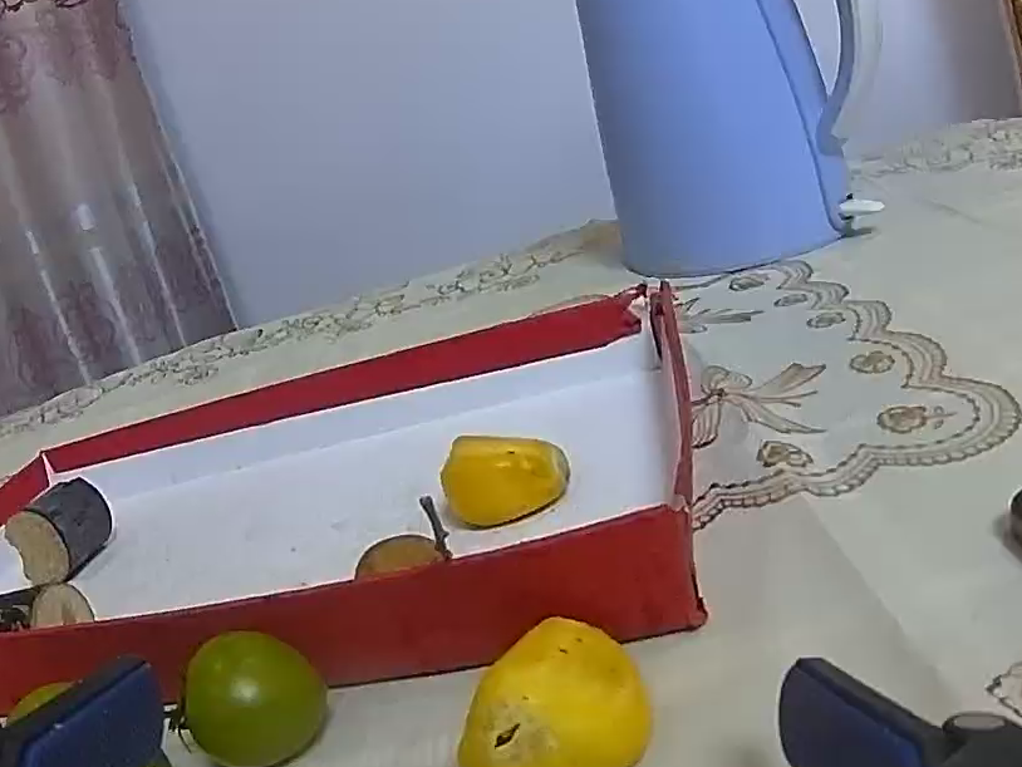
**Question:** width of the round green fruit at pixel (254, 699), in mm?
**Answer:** Looks like 36 millimetres.

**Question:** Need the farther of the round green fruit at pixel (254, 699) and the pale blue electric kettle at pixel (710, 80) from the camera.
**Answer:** The pale blue electric kettle, it's more distant.

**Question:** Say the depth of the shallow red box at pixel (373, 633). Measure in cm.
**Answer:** 22.8 centimetres.

